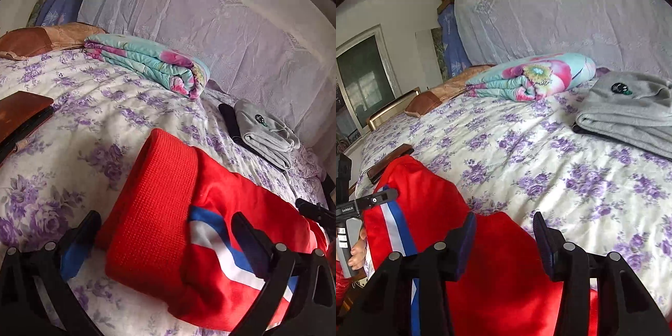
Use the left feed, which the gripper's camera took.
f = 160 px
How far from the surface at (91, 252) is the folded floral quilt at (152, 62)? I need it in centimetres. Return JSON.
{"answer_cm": 48.6}
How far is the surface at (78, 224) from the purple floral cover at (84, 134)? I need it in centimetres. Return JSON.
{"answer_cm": 9.7}
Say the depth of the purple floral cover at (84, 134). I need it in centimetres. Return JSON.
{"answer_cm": 14.7}
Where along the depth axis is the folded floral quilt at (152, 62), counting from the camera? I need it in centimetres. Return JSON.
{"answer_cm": 39.8}
